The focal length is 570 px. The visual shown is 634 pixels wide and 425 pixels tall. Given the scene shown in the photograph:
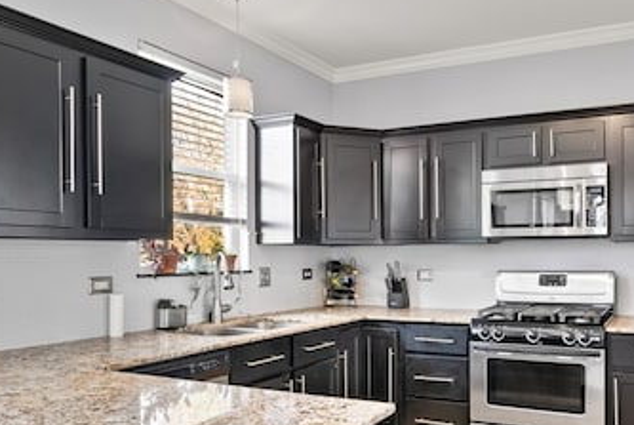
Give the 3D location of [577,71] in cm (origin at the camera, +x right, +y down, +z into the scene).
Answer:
(185, -101, 387)

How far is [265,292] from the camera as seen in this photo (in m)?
4.09

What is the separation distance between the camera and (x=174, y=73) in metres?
3.04

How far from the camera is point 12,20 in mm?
2458

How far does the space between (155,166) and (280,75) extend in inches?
66.5

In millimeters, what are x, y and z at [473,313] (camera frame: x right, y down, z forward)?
(1112, 719, 3906)

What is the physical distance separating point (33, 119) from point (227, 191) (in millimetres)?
1569

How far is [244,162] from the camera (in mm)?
4062

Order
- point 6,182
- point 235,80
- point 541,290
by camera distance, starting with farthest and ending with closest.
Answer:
1. point 541,290
2. point 235,80
3. point 6,182

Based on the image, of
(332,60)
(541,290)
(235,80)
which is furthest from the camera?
(332,60)

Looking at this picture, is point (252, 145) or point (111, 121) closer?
point (111, 121)

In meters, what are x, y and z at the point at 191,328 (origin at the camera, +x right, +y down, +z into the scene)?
(-0.68, 0.66, 3.36)

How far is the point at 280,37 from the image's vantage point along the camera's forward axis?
13.9 ft

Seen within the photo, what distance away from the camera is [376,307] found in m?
4.48

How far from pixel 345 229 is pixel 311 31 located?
138 cm

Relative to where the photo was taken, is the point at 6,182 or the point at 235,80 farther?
the point at 235,80

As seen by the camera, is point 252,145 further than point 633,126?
Yes

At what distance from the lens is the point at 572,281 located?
3648mm

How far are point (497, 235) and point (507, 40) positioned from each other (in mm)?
1450

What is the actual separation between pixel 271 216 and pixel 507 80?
6.54 ft

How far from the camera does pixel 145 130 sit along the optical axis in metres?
2.93

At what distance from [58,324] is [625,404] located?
295 cm

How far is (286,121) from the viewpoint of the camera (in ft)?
13.2
